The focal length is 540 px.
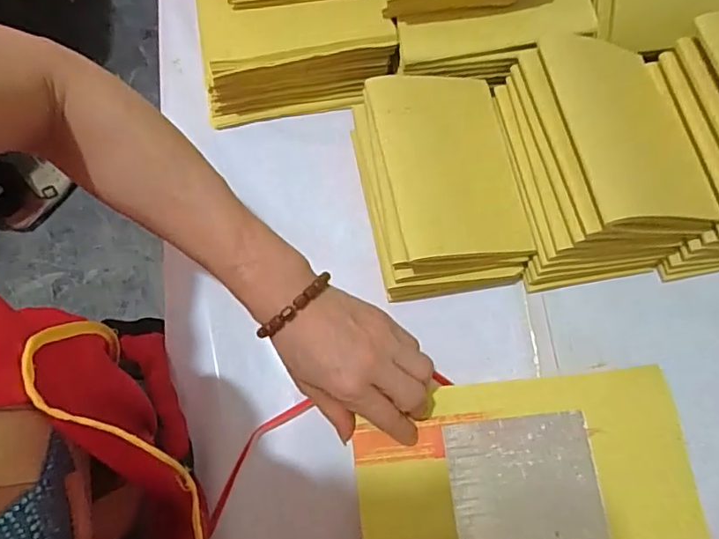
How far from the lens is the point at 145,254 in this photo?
1.403 meters

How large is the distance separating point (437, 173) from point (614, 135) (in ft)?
0.481

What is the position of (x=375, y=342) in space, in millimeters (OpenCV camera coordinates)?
(10, 47, 349)

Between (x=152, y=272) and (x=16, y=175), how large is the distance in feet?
1.374

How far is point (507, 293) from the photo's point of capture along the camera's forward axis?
479mm

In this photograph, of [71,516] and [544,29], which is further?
[544,29]

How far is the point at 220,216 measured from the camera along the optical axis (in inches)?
13.48

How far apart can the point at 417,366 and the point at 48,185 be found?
136.6cm

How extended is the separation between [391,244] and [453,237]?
0.187 feet

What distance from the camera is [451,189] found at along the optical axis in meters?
0.469

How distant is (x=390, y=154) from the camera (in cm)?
45.0

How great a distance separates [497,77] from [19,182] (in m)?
1.314

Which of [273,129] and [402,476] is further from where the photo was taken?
[273,129]

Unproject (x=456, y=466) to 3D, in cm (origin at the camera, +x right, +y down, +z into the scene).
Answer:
(6.8, 13.9, 38.7)

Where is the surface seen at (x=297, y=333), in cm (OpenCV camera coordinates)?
(-4.0, 4.1, 34.5)

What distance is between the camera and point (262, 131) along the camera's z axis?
521 millimetres

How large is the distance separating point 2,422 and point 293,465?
26.7 centimetres

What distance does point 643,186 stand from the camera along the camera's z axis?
0.449m

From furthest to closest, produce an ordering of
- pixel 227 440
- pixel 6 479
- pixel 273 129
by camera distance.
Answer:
pixel 273 129, pixel 227 440, pixel 6 479

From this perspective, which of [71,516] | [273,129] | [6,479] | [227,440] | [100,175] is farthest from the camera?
[273,129]

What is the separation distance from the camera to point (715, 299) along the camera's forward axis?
0.486m

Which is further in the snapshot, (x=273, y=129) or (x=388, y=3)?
(x=273, y=129)

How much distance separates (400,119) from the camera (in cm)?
44.9
